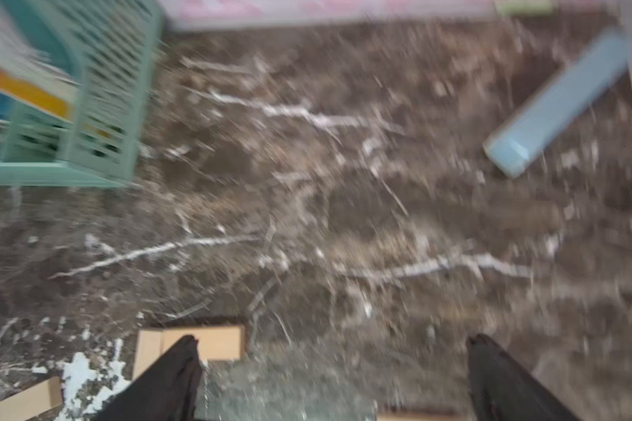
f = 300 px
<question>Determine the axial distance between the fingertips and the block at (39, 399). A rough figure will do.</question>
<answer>13 centimetres</answer>
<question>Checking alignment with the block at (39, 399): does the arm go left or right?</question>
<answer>left</answer>
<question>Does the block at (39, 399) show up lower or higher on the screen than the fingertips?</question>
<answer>lower</answer>
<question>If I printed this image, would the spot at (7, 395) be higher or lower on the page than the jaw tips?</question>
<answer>lower</answer>
